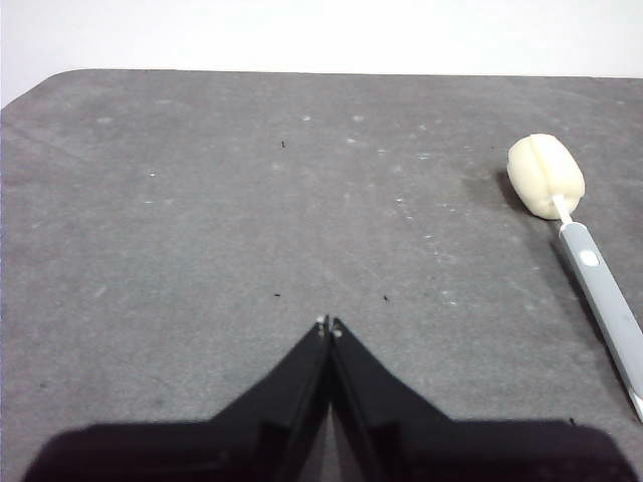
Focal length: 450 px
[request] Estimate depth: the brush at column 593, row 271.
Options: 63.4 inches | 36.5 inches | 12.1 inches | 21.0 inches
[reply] 12.1 inches
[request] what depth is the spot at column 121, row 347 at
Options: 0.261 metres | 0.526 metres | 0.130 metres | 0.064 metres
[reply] 0.261 metres
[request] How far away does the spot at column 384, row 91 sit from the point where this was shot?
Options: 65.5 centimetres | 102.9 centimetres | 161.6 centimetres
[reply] 65.5 centimetres
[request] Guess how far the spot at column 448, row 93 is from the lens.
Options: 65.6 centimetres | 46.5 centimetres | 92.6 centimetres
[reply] 65.6 centimetres
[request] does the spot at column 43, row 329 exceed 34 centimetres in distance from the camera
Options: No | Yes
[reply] No
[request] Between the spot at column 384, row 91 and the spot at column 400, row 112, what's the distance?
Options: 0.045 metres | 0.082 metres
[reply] 0.082 metres
